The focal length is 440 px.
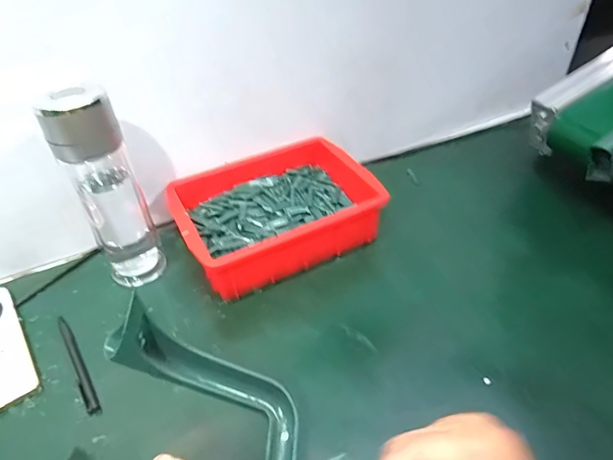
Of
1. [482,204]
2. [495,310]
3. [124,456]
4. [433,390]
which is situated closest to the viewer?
[124,456]

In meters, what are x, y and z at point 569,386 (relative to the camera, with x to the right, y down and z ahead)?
(0.255, 0.152, 0.425)

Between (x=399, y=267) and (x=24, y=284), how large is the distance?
48.2cm

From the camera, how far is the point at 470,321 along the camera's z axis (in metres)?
0.491

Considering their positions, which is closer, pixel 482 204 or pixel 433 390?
pixel 433 390

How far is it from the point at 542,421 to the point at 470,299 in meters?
0.157

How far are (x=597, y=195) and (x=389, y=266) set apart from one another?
30.3cm

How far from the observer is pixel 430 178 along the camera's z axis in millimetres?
700

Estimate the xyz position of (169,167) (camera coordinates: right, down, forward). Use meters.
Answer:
(-0.184, -0.084, 0.583)

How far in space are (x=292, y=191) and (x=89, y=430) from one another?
0.375 m

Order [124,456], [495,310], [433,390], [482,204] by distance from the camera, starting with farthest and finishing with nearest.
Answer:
[482,204], [495,310], [433,390], [124,456]

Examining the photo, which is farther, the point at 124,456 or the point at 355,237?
the point at 355,237

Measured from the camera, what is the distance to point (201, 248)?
19.24 inches

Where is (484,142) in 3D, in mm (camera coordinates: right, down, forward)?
(313, -154, 768)

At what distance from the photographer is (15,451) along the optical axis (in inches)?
15.67

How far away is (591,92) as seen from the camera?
96.0 centimetres

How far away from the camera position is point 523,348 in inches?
18.37

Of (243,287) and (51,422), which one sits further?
(243,287)

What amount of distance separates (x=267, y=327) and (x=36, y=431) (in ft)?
0.788

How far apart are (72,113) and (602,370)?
56.8 cm

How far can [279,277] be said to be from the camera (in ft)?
1.769

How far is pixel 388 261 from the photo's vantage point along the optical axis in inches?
22.36

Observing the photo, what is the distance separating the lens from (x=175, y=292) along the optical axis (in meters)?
0.534
